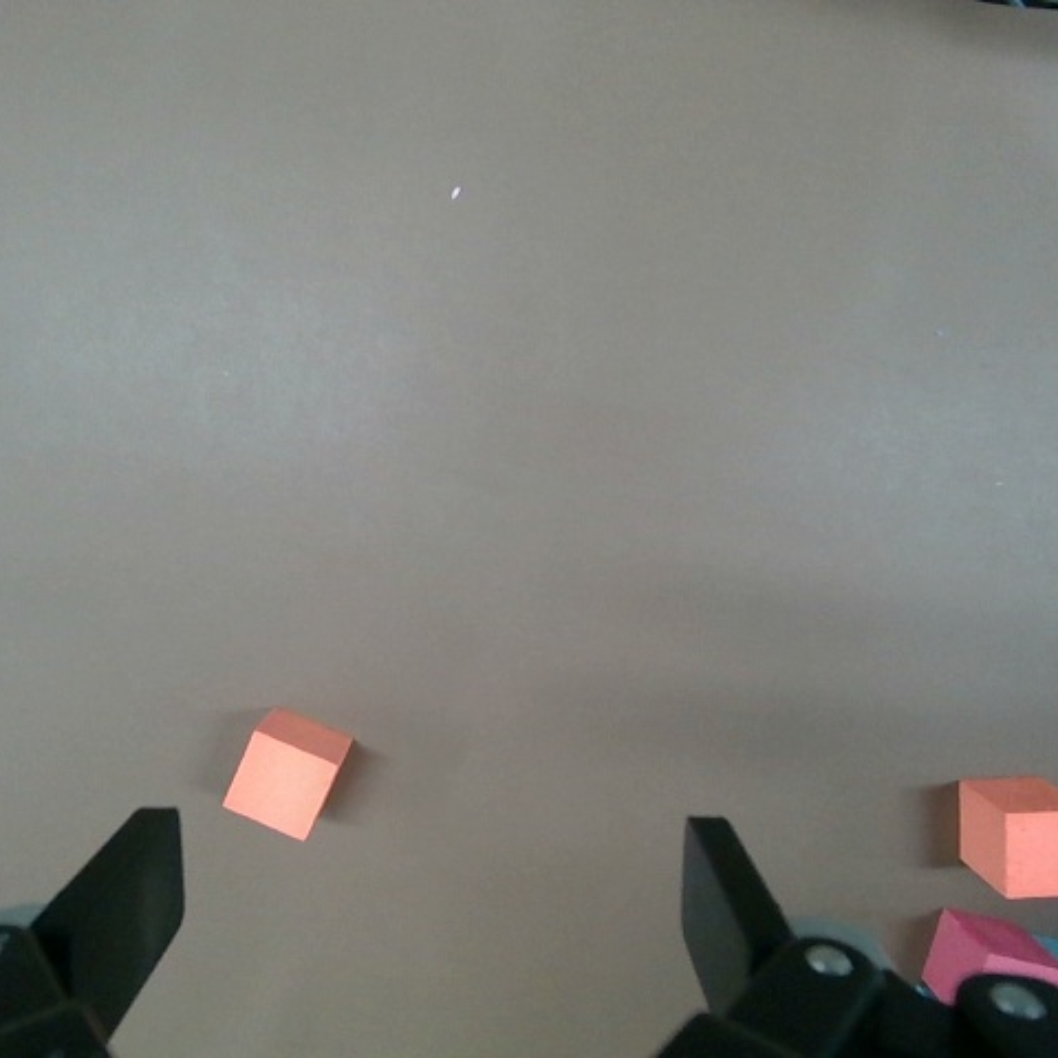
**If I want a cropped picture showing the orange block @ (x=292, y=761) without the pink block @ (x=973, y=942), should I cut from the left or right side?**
right

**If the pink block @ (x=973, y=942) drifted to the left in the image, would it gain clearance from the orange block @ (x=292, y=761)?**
no

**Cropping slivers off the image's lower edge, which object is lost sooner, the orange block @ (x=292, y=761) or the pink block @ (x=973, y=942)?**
the pink block

